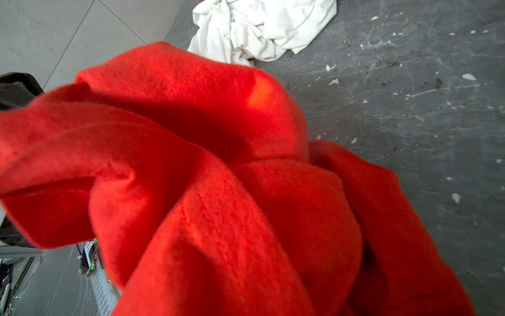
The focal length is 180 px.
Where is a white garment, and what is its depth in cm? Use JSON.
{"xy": [246, 30], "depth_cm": 28.0}
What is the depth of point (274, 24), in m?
0.266
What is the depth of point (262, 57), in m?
0.286
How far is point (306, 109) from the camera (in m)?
0.234
